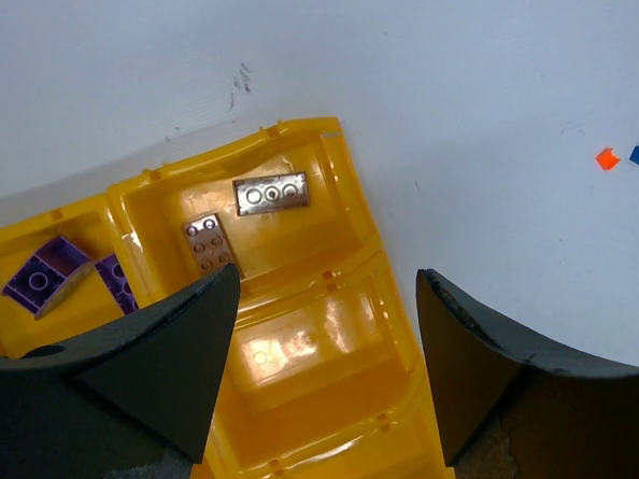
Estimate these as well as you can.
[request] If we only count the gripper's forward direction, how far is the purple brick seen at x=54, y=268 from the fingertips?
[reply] 9.3 centimeters ahead.
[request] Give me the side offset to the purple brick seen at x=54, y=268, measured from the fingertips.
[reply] About 21.5 centimeters left, I think.
